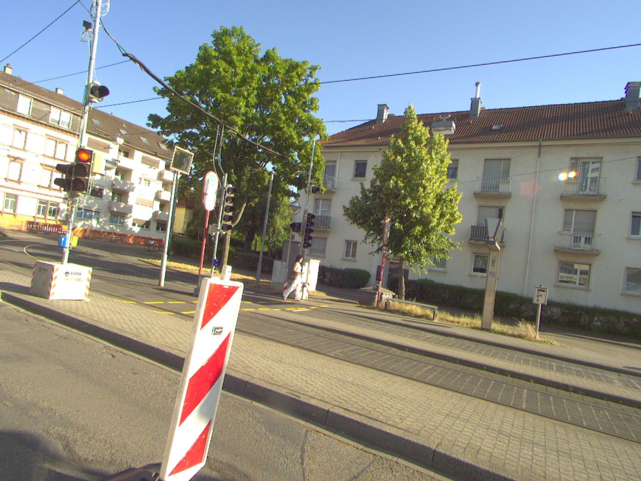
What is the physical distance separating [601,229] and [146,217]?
50589mm

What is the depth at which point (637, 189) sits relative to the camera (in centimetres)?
2152

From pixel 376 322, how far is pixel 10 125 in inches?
1805

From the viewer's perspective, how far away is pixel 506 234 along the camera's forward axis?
24.3 metres

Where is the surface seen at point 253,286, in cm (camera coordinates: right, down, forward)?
(-282, 187, 1660)

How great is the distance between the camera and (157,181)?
5481cm

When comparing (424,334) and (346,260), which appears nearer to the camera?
(424,334)

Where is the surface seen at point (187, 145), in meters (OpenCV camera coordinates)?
(-7.06, -4.85, 21.02)

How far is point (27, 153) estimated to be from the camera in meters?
41.6

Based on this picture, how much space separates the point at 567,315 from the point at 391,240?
10.4 metres

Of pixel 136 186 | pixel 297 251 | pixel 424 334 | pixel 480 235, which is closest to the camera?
pixel 424 334

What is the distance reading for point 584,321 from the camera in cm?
1859

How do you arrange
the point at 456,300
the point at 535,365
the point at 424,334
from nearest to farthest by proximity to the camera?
the point at 535,365
the point at 424,334
the point at 456,300

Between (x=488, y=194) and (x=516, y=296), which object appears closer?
(x=516, y=296)

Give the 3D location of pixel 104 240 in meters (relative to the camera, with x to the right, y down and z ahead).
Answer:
(-23.71, 0.02, 42.97)

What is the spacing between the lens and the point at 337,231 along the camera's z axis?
29845mm

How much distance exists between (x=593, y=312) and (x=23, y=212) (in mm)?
50380

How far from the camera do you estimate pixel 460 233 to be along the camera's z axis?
25.6 meters

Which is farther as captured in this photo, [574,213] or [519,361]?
[574,213]

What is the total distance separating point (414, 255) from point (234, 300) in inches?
291

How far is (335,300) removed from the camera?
1620 centimetres

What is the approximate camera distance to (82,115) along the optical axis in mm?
7581

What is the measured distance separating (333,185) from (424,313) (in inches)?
675
